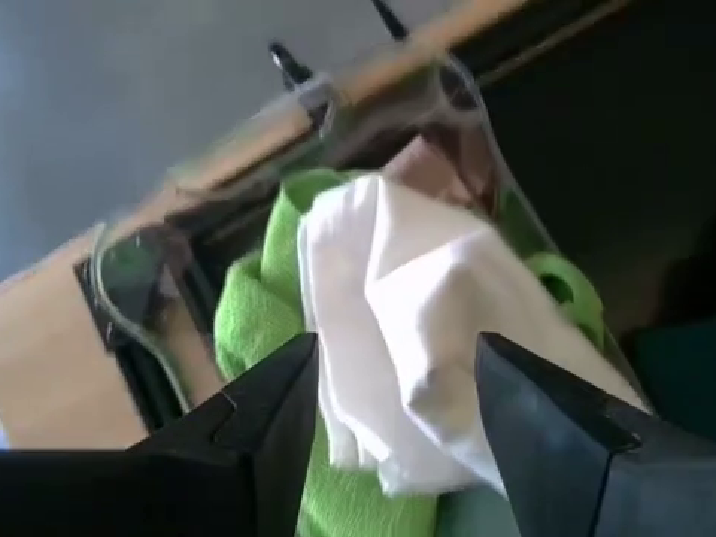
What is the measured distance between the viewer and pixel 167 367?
0.299 m

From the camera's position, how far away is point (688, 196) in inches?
9.98

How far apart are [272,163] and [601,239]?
0.191 m

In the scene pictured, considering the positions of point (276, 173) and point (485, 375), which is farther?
point (276, 173)

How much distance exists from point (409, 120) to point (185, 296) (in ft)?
0.556

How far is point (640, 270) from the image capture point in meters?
0.256

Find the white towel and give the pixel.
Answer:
(409, 322)

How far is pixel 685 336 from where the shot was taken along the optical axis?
0.241 meters

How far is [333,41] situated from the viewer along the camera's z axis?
29.3cm

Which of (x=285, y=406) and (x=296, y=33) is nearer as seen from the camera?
(x=285, y=406)

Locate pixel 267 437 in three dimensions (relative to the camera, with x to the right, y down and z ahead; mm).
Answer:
(-12, 23, 64)

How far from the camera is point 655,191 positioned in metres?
0.257

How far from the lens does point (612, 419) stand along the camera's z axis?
0.217ft

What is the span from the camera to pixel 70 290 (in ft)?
1.052

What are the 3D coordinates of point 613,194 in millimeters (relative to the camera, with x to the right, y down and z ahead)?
(139, -40, 261)

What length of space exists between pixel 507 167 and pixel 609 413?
220mm

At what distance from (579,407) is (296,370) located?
0.045 m

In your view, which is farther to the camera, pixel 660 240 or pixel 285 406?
pixel 660 240
